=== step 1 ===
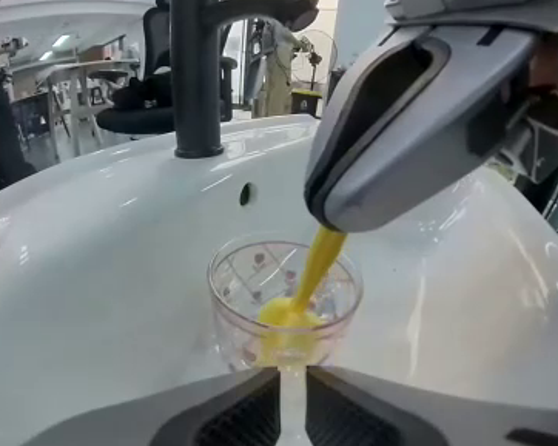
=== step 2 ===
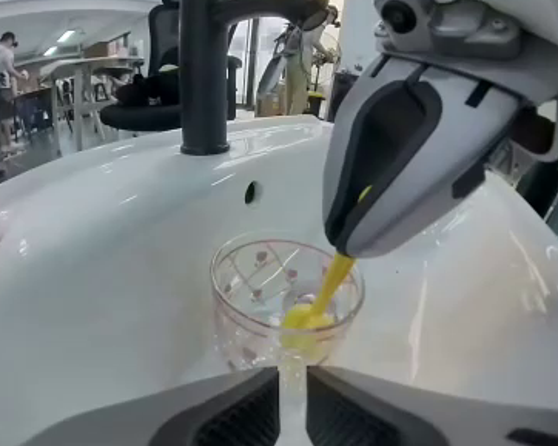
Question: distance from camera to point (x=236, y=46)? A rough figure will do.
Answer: Around 380 centimeters.

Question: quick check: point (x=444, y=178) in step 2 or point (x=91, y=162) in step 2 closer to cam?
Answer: Point (x=444, y=178) in step 2.

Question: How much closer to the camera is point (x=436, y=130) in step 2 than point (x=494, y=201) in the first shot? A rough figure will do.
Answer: 15 centimeters.

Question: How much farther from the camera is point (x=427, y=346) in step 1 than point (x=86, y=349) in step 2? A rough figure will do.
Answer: 9 centimeters.

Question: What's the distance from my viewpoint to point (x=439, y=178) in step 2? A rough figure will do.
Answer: Around 8 centimeters.

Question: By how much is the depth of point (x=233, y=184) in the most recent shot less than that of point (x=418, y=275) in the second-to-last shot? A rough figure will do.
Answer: 7 centimeters.

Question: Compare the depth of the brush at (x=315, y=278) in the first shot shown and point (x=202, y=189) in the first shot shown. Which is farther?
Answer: Point (x=202, y=189) in the first shot shown.

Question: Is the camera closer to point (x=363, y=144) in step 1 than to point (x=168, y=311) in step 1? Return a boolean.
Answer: True

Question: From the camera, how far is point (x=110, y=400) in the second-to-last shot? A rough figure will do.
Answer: Around 10 centimeters.

